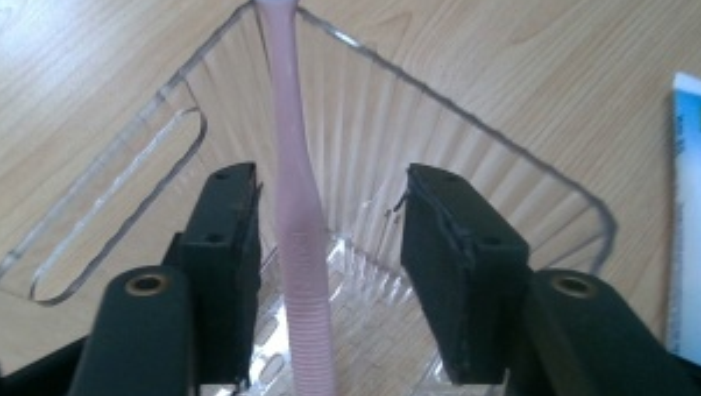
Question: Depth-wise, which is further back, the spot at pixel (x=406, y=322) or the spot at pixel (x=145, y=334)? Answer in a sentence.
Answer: The spot at pixel (x=406, y=322) is further.

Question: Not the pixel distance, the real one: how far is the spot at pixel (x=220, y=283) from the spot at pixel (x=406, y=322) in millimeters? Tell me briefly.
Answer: Roughly 134 mm.

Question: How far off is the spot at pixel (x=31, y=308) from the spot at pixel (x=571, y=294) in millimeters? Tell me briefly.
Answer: About 205 mm.

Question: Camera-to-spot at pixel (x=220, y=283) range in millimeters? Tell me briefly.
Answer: Roughly 76 mm from the viewpoint.

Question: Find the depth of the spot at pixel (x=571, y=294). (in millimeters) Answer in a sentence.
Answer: I'd estimate 77 mm.

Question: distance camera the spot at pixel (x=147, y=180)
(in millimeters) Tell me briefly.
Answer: Depth: 221 mm.

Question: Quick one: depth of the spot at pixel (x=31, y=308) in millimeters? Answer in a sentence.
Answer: It's about 195 mm away.

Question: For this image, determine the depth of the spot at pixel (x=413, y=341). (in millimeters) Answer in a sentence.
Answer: It's 195 mm away.

